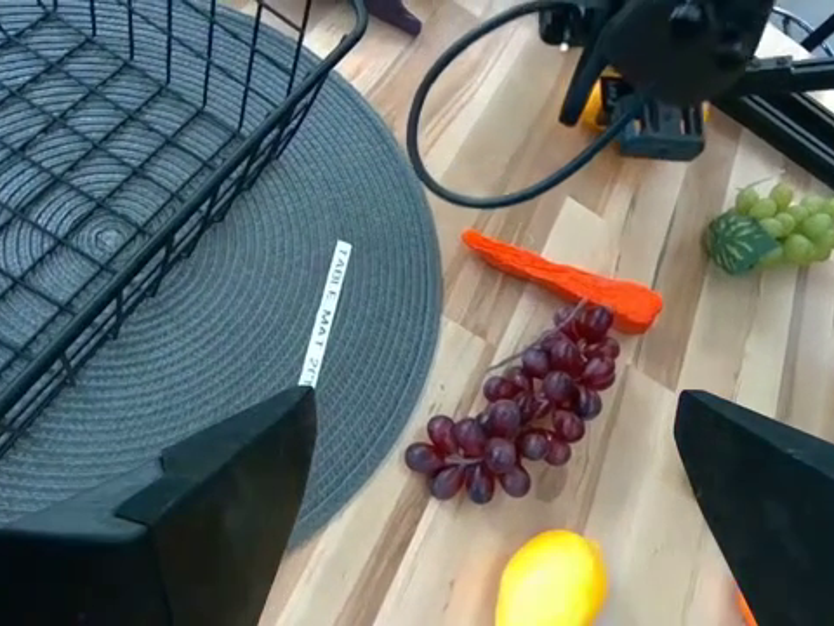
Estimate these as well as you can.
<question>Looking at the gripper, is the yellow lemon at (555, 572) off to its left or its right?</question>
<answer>Right.</answer>
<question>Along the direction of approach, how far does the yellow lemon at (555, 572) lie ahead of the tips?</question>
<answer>Still 12.8 cm.</answer>
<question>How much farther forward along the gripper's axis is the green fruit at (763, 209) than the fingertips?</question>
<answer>35.0 cm from the fingertips.</answer>
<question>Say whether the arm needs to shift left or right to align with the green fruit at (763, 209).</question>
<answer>Right, that's it.</answer>
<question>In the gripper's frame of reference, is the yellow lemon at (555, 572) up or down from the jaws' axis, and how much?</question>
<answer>It's 16.4 cm down.</answer>
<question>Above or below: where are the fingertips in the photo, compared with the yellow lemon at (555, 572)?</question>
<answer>The fingertips appear above the yellow lemon at (555, 572) in the photo.</answer>
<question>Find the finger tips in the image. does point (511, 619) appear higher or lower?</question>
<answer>In the image, point (511, 619) appears lower than the finger tips.</answer>
